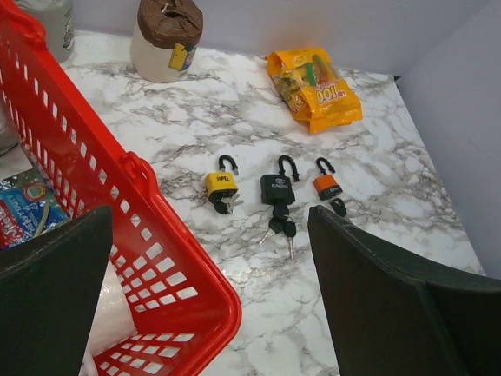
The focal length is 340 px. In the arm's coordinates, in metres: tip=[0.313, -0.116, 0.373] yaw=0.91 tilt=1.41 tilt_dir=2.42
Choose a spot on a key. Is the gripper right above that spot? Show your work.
Key: at (276, 226)
Where the gripper would land: (129, 306)
Gap right in the image: about 0.231 m
Gap up in the image: about 0.151 m
Image right, in the arm's axes = (cos(yaw), sin(yaw)) = (cos(0.91), sin(0.91)) = (0.614, 0.790)
Image up, in the arm's axes = (-sin(yaw), cos(yaw)) = (-0.790, 0.614)
Move = gap right * image right + gap up * image up = 0.231 * (0.614, 0.790) + 0.151 * (-0.790, 0.614) = (0.023, 0.275) m
New position = tip + move = (0.313, -0.116) + (0.023, 0.275) = (0.336, 0.159) m
Length of the move = sqrt(0.023^2 + 0.275^2) = 0.276 m
Lined up (within 0.02 m)? 0.276 >= 0.02, so no
